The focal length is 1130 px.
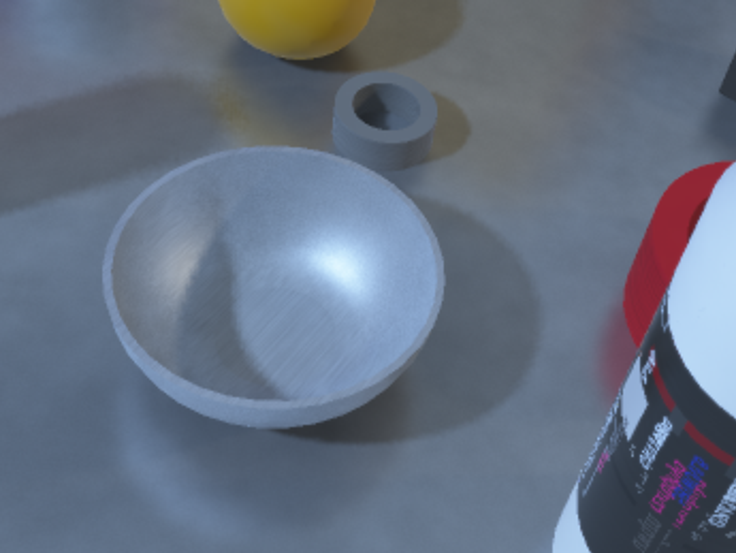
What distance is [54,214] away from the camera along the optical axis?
0.496 m

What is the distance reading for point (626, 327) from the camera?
0.484m

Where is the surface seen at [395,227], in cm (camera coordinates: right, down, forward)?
(1.2, -2.0, 46.1)

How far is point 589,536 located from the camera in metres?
0.372

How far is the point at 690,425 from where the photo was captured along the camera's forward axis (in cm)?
29.6

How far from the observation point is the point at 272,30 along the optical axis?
53.0 cm

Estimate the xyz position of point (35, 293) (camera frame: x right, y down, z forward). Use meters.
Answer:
(-0.129, 0.006, 0.470)

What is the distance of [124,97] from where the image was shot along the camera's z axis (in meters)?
0.542

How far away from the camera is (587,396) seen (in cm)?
46.0

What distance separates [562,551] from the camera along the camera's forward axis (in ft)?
1.320

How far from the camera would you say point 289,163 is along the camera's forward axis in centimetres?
46.6
